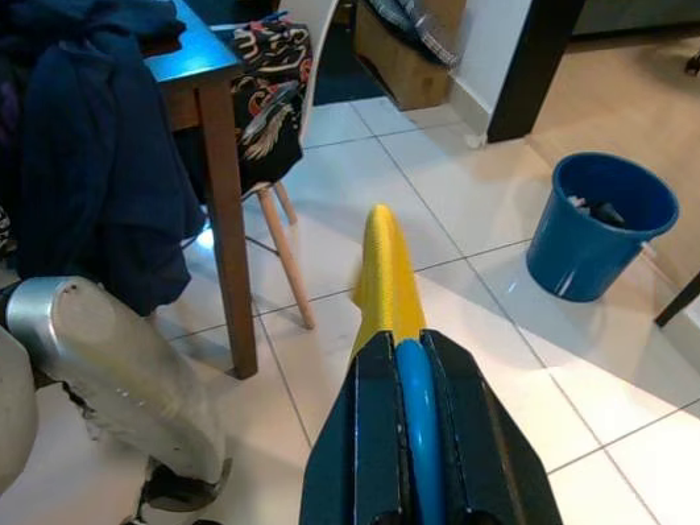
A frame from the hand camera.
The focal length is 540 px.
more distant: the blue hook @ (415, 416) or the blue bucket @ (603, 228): The blue bucket
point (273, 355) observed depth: 115.5cm
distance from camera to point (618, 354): 122.6cm
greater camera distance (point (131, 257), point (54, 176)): Point (131, 257)
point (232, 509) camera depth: 94.5cm
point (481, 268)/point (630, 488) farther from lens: Point (481, 268)
